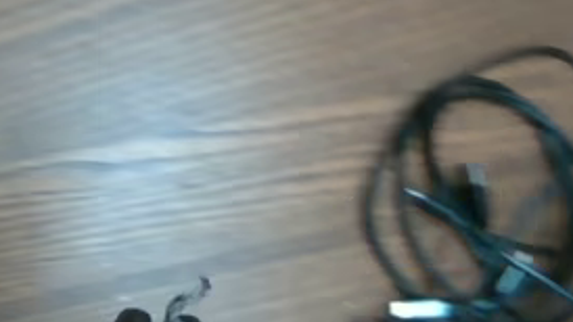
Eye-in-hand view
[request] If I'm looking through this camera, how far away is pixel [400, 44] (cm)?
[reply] Approximately 44.0cm.
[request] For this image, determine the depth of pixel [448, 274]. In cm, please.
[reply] Approximately 43.5cm.
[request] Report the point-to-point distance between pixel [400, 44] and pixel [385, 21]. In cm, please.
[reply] Approximately 1.7cm.
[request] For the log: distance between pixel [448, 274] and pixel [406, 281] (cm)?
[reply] Approximately 2.8cm.
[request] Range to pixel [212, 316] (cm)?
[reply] Approximately 38.3cm.
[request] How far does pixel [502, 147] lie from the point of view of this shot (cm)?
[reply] Approximately 45.7cm.
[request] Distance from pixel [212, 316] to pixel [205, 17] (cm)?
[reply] Approximately 17.2cm.
